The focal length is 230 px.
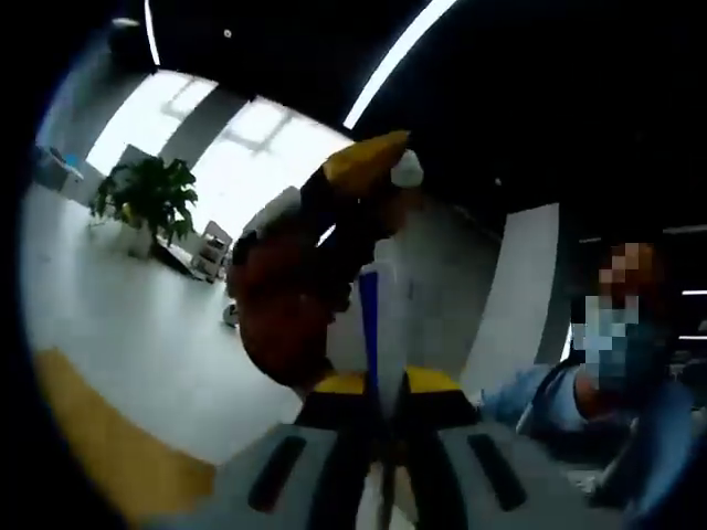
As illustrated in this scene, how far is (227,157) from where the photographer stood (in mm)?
1950

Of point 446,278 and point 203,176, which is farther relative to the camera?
point 446,278

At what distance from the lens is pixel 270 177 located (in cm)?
216.8

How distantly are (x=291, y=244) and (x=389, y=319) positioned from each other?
63mm

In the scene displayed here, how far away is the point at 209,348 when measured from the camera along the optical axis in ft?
1.004

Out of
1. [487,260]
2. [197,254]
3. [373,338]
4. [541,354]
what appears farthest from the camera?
[487,260]

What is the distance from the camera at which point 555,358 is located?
5.103ft

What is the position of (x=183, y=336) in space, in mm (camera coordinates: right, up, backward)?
(-324, -108, -281)

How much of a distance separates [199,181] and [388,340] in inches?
109.40

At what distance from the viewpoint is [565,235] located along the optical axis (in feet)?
5.823

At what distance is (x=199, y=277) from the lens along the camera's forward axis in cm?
77.4

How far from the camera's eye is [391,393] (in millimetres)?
91

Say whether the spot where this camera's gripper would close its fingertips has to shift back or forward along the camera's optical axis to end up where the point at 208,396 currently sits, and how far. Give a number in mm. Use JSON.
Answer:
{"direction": "forward", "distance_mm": 62}

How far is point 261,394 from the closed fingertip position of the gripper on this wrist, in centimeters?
24.4

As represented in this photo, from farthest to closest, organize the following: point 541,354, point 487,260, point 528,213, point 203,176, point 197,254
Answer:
1. point 487,260
2. point 528,213
3. point 203,176
4. point 541,354
5. point 197,254

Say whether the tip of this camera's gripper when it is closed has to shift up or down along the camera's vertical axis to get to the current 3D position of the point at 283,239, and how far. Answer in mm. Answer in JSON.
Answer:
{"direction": "up", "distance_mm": 68}

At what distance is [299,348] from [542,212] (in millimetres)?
2749

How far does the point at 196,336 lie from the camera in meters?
0.313

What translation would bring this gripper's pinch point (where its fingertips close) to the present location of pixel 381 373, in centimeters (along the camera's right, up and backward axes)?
(0.5, 0.7, 3.2)

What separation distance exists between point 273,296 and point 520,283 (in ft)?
7.983

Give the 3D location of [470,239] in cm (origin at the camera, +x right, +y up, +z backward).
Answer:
(126.7, 44.9, -296.0)

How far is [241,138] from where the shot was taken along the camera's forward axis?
1.999m

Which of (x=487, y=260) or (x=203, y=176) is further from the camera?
(x=487, y=260)

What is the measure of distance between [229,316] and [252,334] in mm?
466

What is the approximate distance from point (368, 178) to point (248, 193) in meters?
2.509

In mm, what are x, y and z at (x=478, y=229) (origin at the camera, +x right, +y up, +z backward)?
(1447, 609, -3035)

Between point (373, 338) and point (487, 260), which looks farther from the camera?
point (487, 260)
